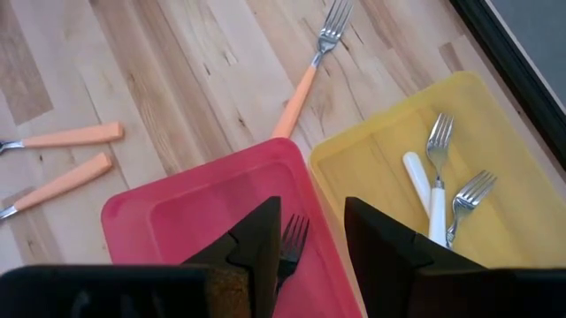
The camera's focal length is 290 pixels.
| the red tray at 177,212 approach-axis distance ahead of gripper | 17.5 centimeters. |
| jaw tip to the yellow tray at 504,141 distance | 31.6 centimeters. |
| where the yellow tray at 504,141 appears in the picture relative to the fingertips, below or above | Above. |
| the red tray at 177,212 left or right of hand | Left. |
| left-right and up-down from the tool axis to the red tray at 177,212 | Left: 12.9 centimeters, then down: 10.6 centimeters. |
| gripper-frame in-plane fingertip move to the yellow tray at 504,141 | Right: 23.3 centimeters, then down: 3.6 centimeters. |
